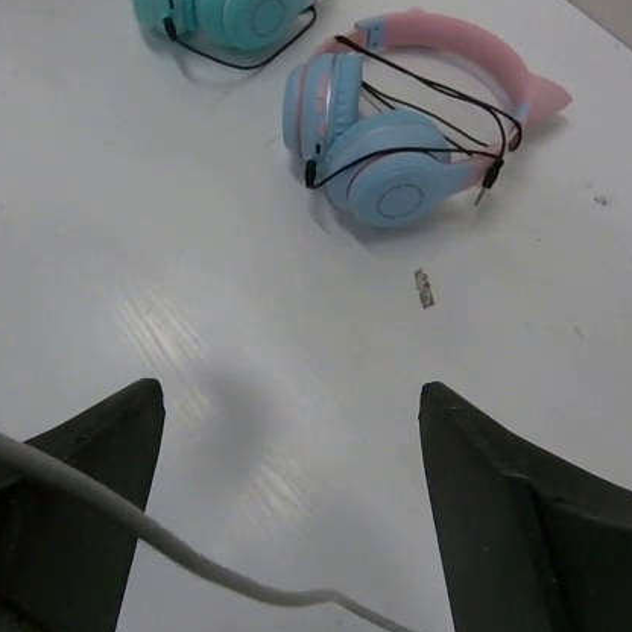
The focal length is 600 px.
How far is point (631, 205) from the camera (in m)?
0.470
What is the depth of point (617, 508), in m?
0.072
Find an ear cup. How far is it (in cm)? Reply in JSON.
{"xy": [248, 6], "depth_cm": 46.9}
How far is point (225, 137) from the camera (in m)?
0.488
